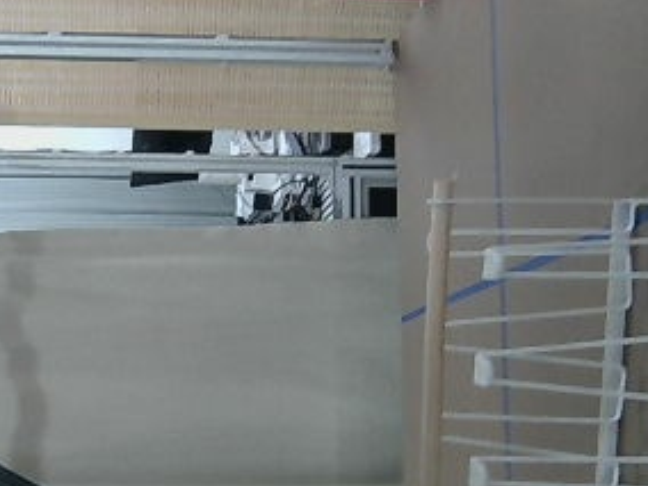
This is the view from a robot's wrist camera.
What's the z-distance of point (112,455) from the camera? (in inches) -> 77.5 in.
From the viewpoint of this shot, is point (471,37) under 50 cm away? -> No.
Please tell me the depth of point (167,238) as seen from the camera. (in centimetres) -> 207.2 cm.
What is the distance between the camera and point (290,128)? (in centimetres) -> 209.3 cm.
